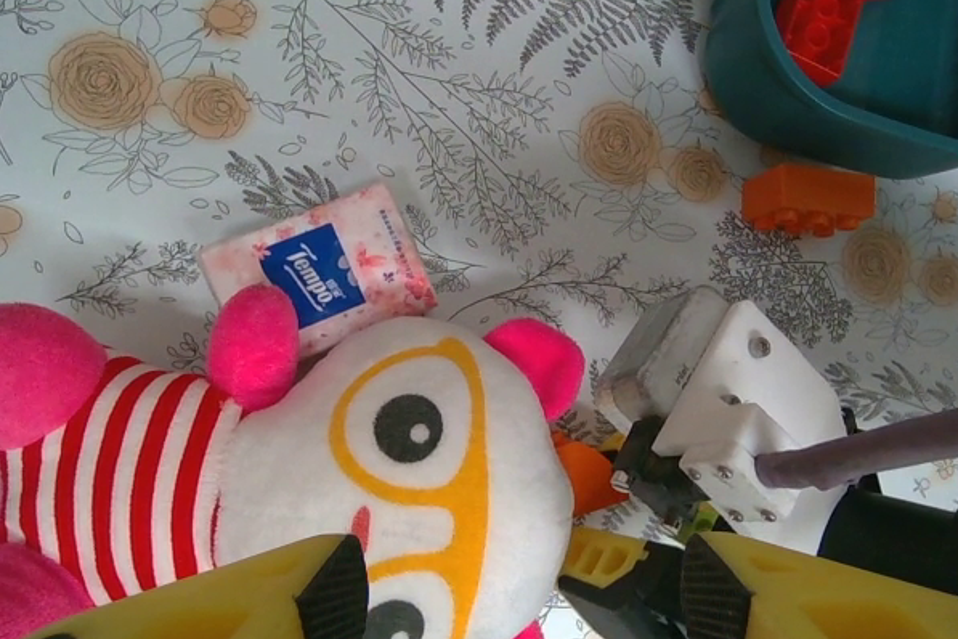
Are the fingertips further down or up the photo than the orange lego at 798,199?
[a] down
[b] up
[a]
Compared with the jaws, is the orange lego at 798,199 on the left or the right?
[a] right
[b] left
[a]
